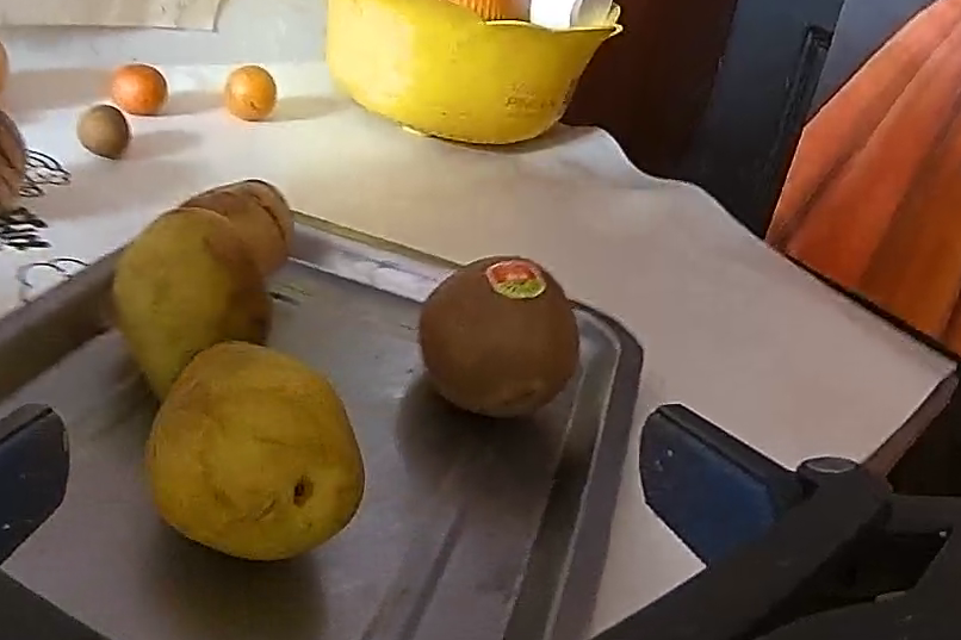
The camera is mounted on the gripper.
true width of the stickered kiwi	5.4 cm
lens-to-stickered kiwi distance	29.0 cm
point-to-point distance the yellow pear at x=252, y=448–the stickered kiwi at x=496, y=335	11.2 cm
